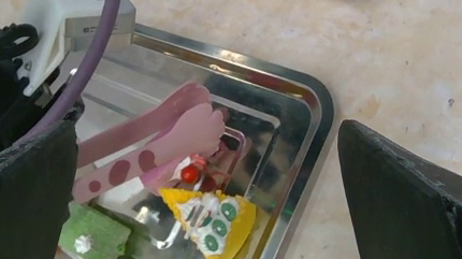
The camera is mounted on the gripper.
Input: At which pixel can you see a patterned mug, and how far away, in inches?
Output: not in frame
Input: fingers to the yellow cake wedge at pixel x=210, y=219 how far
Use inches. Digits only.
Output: 7.5
